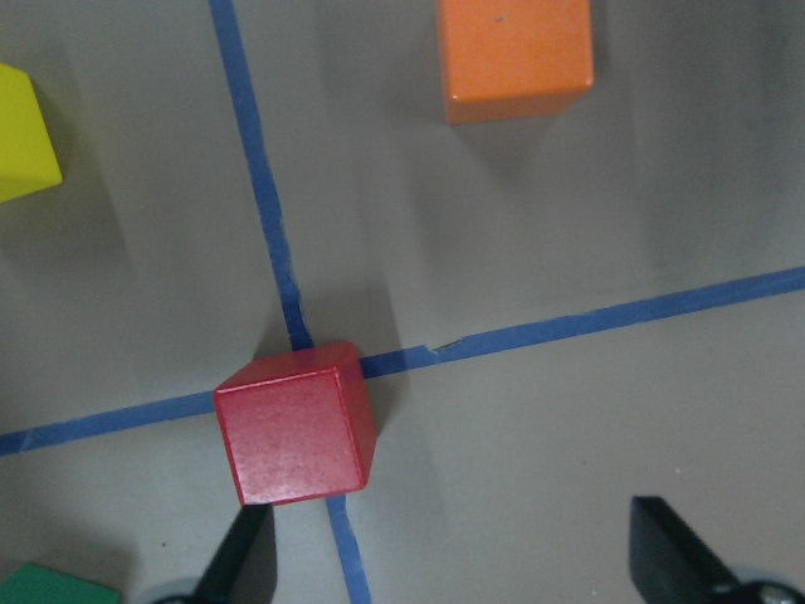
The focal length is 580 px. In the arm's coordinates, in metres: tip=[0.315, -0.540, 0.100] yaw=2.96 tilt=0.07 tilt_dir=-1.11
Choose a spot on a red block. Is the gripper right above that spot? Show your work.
Red block: pixel (294, 412)
Spot straight below the gripper: (441, 415)
Gap right in the picture: about -0.055 m
Gap up in the picture: about 0.015 m
Picture right, in the arm's axes = (cos(yaw), sin(yaw)) = (cos(2.96), sin(2.96)) = (-0.984, 0.181)
Picture up, in the arm's axes = (-sin(yaw), cos(yaw)) = (-0.181, -0.984)
Move = gap right * picture right + gap up * picture up = -0.055 * (-0.984, 0.181) + 0.015 * (-0.181, -0.984) = (0.051, -0.025) m
New position = tip + move = (0.315, -0.540) + (0.051, -0.025) = (0.366, -0.565) m
Distance to move = sqrt(0.051^2 + (-0.025)^2) = 0.057 m
Lined up (within 0.02 m)? 0.057 >= 0.02, so no
